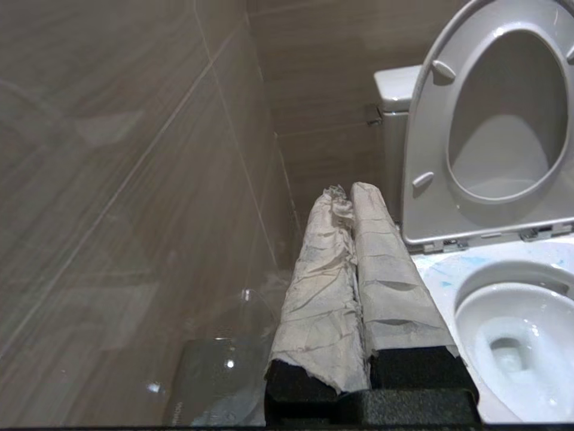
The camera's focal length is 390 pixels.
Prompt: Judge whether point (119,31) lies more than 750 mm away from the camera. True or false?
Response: false

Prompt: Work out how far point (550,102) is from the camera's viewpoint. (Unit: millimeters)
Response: About 679 mm.

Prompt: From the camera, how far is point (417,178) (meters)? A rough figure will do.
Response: The depth is 0.75 m.

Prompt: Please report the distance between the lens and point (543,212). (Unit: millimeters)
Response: 767 mm.

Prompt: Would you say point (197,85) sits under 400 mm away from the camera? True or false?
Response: false

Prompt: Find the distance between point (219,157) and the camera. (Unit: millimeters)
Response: 603 mm, roughly.

